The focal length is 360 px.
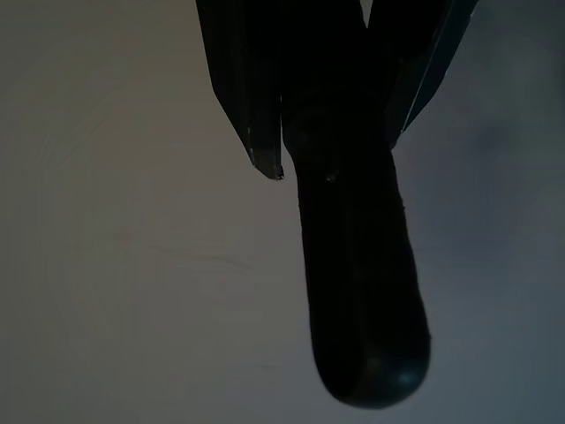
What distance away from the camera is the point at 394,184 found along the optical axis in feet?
0.201

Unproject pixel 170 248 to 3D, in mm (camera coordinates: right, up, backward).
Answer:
(-85, -31, -271)

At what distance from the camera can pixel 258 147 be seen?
0.077m

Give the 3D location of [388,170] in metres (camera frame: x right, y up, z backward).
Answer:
(0.018, 0.006, -0.061)

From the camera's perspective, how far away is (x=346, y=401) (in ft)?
0.210

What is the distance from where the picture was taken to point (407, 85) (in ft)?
0.225

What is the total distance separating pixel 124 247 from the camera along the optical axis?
0.285 m

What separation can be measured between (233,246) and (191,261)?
4.1 cm

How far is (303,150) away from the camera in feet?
0.209

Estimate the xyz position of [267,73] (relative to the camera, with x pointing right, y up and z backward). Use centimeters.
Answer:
(-0.3, 2.4, -6.4)

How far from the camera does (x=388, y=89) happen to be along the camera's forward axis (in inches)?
2.73

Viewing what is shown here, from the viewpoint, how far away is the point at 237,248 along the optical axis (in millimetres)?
252

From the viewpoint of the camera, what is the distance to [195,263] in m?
0.269
